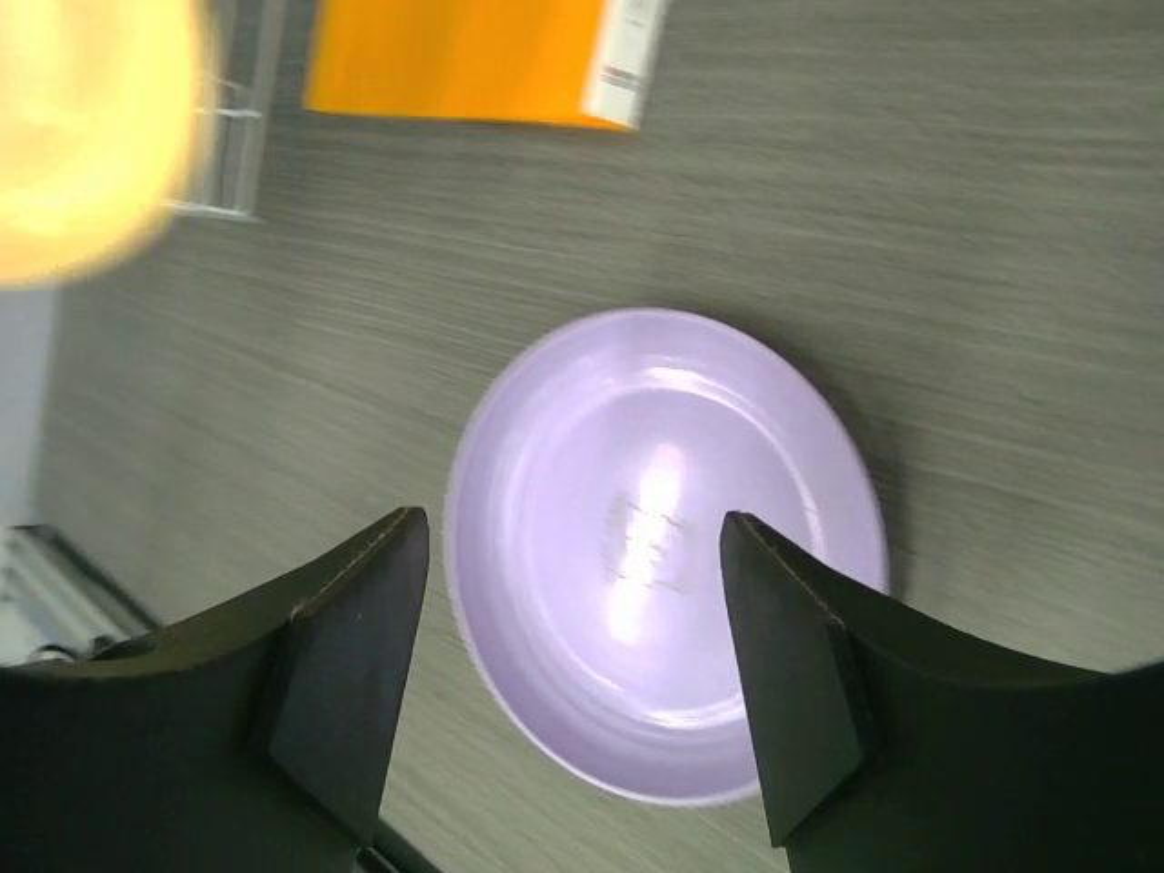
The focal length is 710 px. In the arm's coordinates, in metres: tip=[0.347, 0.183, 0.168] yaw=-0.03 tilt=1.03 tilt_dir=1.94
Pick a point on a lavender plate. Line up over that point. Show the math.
Lavender plate: at (644, 422)
Spot straight below the gripper: (782, 495)
Error right in the picture ≈ -0.060 m
Error up in the picture ≈ 0.029 m
Picture right, in the arm's axes = (cos(yaw), sin(yaw)) = (cos(-0.03), sin(-0.03)) = (1.000, -0.030)
Picture up, in the arm's axes = (-sin(yaw), cos(yaw)) = (0.030, 1.000)
Move = error right · picture right + error up · picture up = -0.060 · (1.000, -0.030) + 0.029 · (0.030, 1.000) = (-0.059, 0.031) m
Target = tip + move = (0.347, 0.183) + (-0.059, 0.031) = (0.288, 0.214) m
Length of the move = √((-0.059)² + 0.031²) = 0.067 m
Already lined up (within 0.02 m)? 0.067 ≥ 0.02, so no
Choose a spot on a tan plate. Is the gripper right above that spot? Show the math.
Tan plate: at (102, 80)
Spot straight below the gripper: (782, 495)
Error right in the picture ≈ -0.171 m
Error up in the picture ≈ 0.135 m
Picture right, in the arm's axes = (cos(yaw), sin(yaw)) = (cos(-0.03), sin(-0.03)) = (1.000, -0.030)
Picture up, in the arm's axes = (-sin(yaw), cos(yaw)) = (0.030, 1.000)
Move = error right · picture right + error up · picture up = -0.171 · (1.000, -0.030) + 0.135 · (0.030, 1.000) = (-0.167, 0.140) m
Target = tip + move = (0.347, 0.183) + (-0.167, 0.140) = (0.180, 0.323) m
Length of the move = √((-0.167)² + 0.140²) = 0.218 m
Lined up (within 0.02 m)? 0.218 ≥ 0.02, so no
